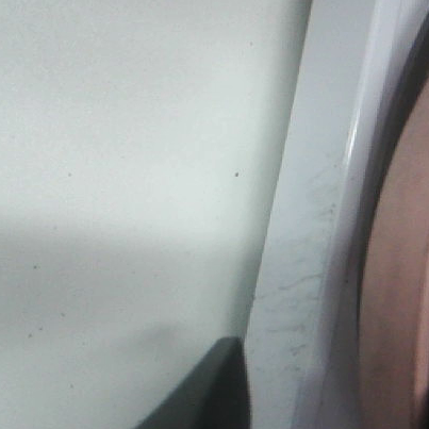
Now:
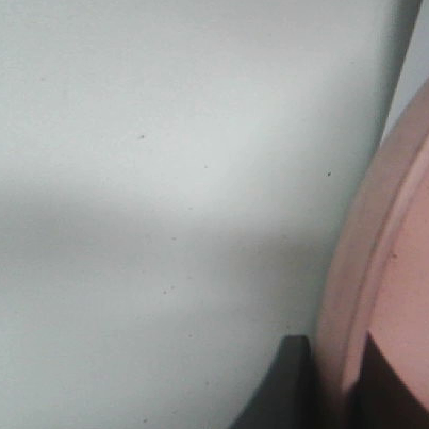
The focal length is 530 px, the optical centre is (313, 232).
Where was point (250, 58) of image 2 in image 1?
[133, 42]
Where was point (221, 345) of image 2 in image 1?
[132, 391]
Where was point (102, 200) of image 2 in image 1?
out of view
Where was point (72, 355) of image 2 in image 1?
out of view
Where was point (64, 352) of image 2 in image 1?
out of view
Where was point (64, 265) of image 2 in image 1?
out of view
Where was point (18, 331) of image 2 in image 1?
out of view
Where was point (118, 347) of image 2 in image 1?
out of view
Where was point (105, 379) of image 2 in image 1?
out of view
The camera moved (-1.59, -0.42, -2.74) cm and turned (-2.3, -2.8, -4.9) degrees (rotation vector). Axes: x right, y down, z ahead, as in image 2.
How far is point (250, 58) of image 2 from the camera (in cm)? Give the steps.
Match in image 1: (133, 42)
Lens distortion: small
Corrected for the turn = (133, 42) rotated by (2.3, 2.8, 4.9) degrees = (177, 7)
Disparity in x = 177 - 250 = -73 px
Pixels from centre = 177 - 313 = -136 px
Depth = (focal length · move right - pixels from centre · move ahead) / disparity = (530 · (-1.59) - (-136) · (-2.74)) / (-73) = (-842.7 - 372.64) / (-73) = -1215.34 / (-73) = 16.6 cm
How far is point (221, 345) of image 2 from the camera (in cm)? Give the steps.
Match in image 1: (132, 391)
Lens distortion: small
Corrected for the turn = (132, 391) rotated by (2.3, 2.8, 4.9) degrees = (151, 351)
Disparity in x = 151 - 221 = -70 px
Pixels from centre = 151 - 313 = -162 px
Depth = (focal length · move right - pixels from centre · move ahead) / disparity = (530 · (-1.59) - (-162) · (-2.74)) / (-70) = (-842.7 - 443.88) / (-70) = -1286.58 / (-70) = 18.4 cm
